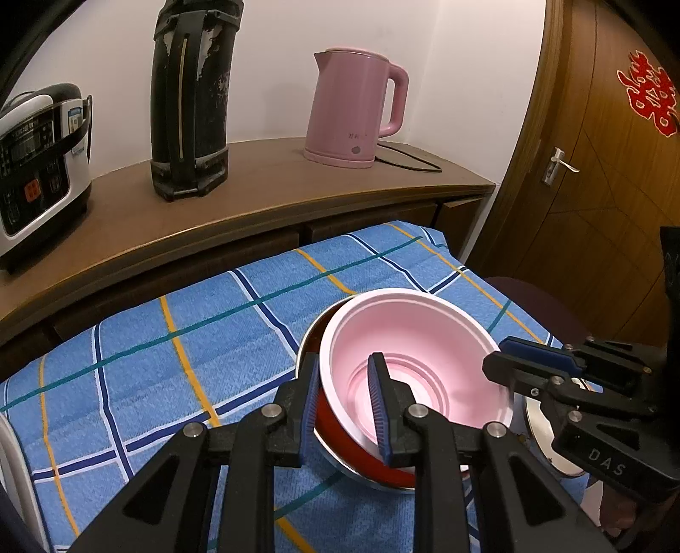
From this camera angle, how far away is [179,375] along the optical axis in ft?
0.51

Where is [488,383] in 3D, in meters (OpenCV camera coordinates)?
(0.090, 0.056, 0.136)

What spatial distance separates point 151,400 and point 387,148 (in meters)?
0.77

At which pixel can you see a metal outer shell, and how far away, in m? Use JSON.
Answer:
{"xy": [361, 451], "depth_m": 0.096}

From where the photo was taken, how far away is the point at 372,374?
0.11 meters

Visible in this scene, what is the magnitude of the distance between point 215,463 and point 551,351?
174 mm

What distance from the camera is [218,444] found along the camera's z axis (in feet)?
0.21

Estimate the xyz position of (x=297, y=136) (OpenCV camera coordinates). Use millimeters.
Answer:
(-122, -423, 612)

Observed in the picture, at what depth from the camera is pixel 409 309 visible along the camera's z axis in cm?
16.9

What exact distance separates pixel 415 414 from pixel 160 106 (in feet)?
1.15

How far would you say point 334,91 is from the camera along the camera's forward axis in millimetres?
346

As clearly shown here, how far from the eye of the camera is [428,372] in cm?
17.3

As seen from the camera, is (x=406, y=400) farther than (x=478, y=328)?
No

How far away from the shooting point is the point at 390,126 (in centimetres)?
45.3

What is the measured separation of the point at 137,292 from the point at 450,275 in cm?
35.8

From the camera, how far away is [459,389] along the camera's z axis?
155 millimetres

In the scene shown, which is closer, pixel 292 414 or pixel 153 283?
pixel 292 414
